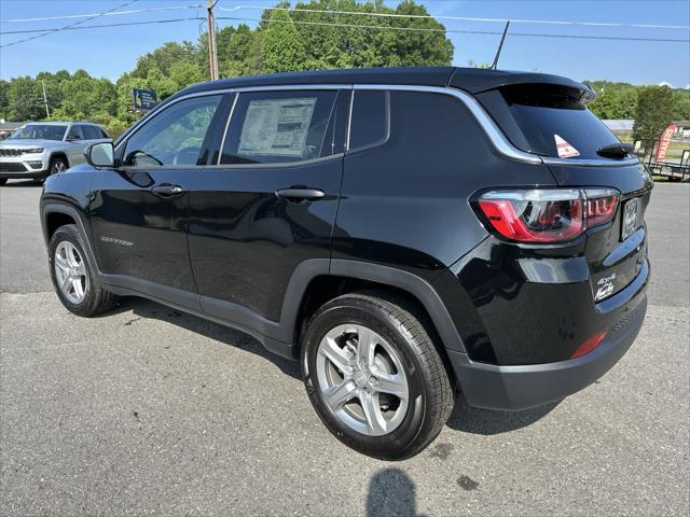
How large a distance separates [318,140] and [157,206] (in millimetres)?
1319

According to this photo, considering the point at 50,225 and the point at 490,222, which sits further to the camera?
the point at 50,225

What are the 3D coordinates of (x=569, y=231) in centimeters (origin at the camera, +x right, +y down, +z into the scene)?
(88, -11, 196)

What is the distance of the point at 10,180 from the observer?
1745cm

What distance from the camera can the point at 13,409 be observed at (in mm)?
2875

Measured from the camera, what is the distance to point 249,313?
2.90 m

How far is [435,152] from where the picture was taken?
2.17 metres

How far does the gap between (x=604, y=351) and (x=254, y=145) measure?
2.07 meters

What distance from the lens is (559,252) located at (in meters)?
1.94

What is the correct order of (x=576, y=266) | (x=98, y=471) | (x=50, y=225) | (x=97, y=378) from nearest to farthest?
1. (x=576, y=266)
2. (x=98, y=471)
3. (x=97, y=378)
4. (x=50, y=225)

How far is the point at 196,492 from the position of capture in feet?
7.34

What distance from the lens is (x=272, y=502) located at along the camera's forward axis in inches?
86.0

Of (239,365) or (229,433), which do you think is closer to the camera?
(229,433)

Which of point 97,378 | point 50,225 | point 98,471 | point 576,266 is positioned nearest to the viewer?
point 576,266

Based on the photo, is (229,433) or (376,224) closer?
(376,224)

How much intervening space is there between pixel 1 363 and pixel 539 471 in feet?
11.4

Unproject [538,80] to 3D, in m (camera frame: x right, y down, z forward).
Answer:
(0.90, -0.83, 2.32)

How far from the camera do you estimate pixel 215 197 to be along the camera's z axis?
2902mm

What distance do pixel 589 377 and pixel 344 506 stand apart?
3.92ft

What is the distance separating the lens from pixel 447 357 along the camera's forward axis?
2.24 meters

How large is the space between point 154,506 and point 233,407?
2.62 ft

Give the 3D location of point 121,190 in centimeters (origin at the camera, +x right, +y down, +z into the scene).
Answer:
(-159, -49, 354)

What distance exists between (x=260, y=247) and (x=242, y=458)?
108cm
